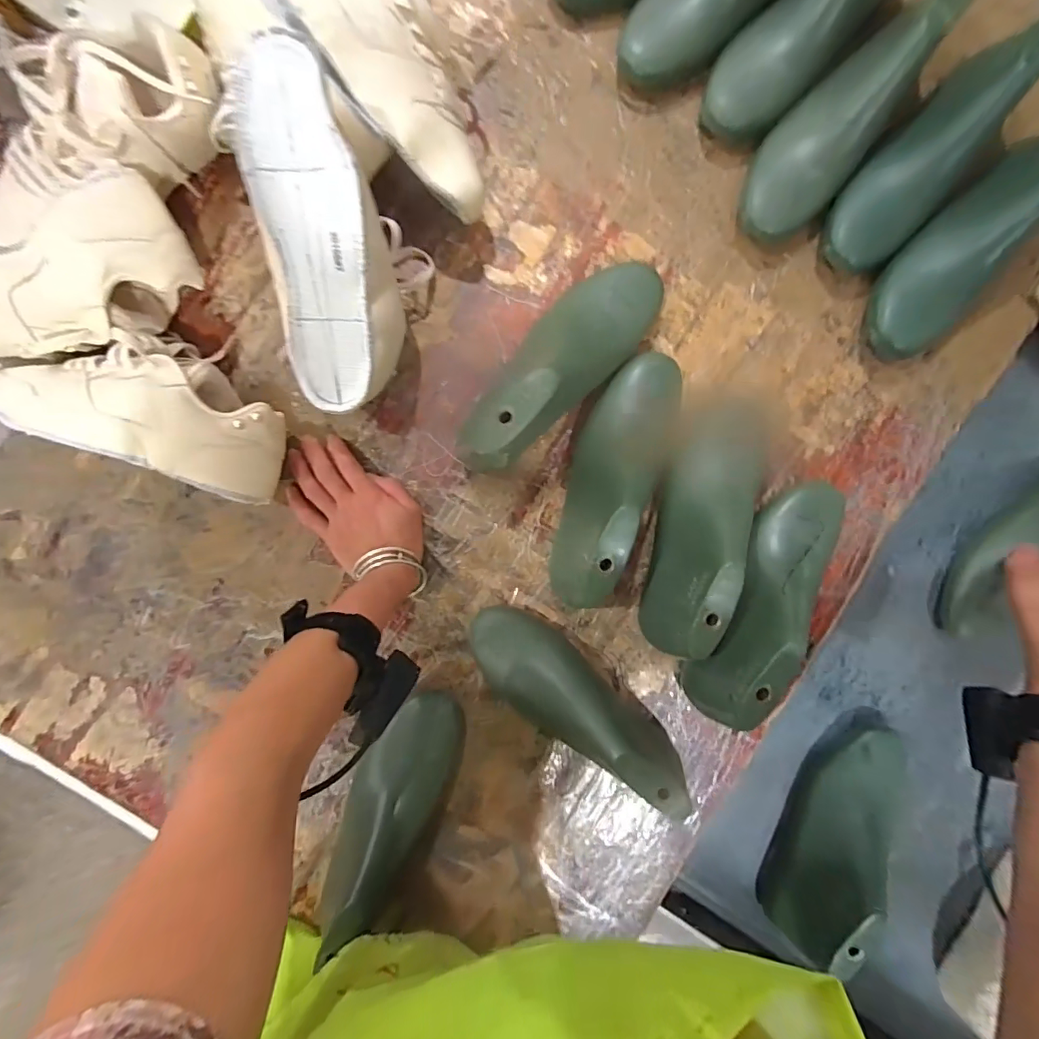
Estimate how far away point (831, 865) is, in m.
0.47
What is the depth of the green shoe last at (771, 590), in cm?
46.5
